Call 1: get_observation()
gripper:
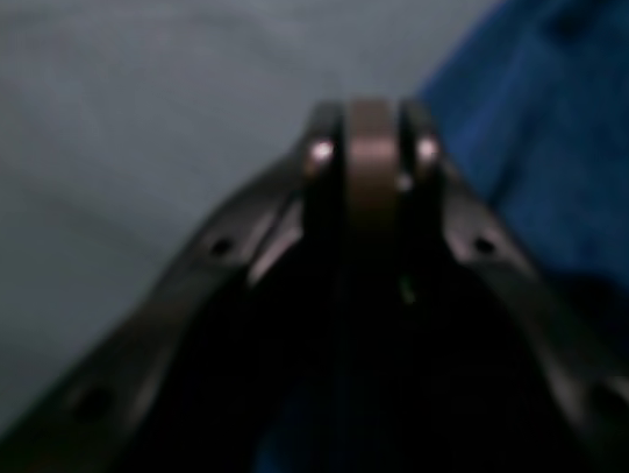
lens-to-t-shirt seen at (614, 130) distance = 17.8 centimeters.
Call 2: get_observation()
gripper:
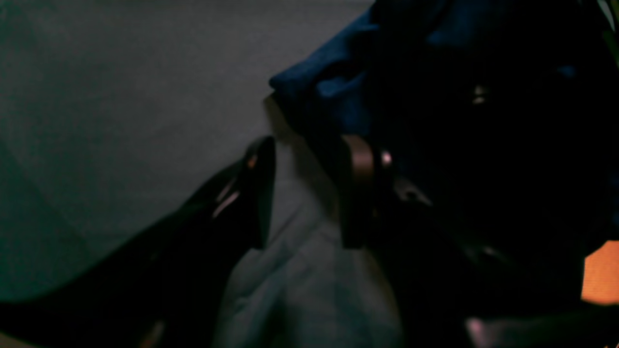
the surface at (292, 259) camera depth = 15.5 centimeters.
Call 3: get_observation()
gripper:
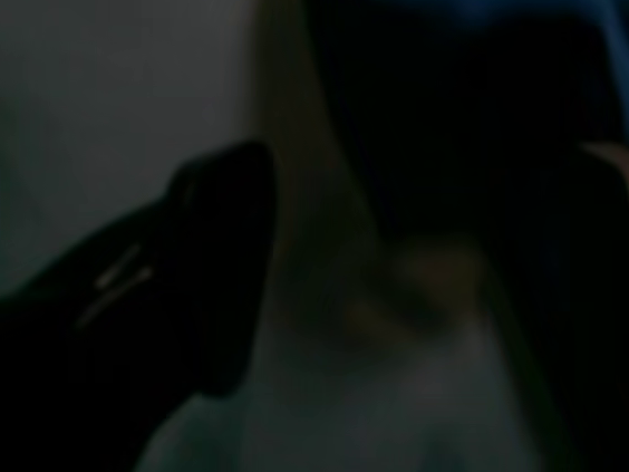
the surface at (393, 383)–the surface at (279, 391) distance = 3.4 centimeters.
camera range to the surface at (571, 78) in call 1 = 18.4 centimeters.
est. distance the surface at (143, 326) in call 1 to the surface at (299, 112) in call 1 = 15.0 centimeters.
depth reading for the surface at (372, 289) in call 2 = 16.0 centimeters.
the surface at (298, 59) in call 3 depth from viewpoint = 17.9 centimeters.
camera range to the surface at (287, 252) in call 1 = 9.2 centimeters.
